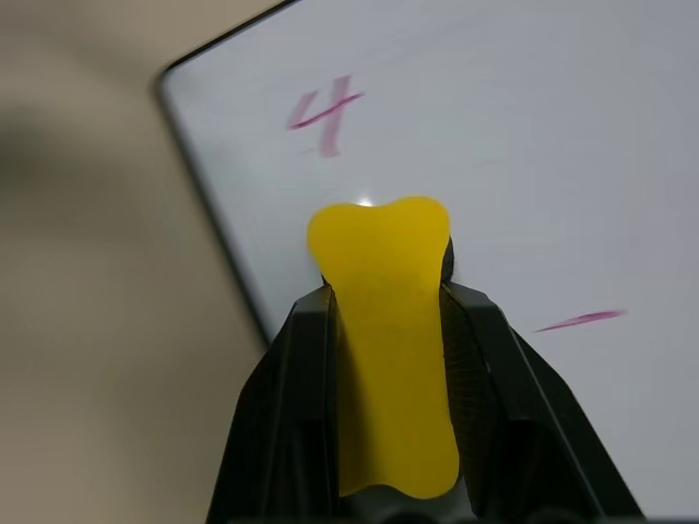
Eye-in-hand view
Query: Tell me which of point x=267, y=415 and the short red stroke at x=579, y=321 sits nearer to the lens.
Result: Looks like point x=267, y=415.
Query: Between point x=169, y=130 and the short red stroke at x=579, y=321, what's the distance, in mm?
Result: About 157mm.
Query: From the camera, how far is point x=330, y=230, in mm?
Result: Estimated at 102mm.
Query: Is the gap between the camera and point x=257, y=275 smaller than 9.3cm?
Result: no
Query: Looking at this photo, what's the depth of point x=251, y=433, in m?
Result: About 0.061m from the camera.
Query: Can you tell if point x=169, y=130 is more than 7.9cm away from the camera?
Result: yes
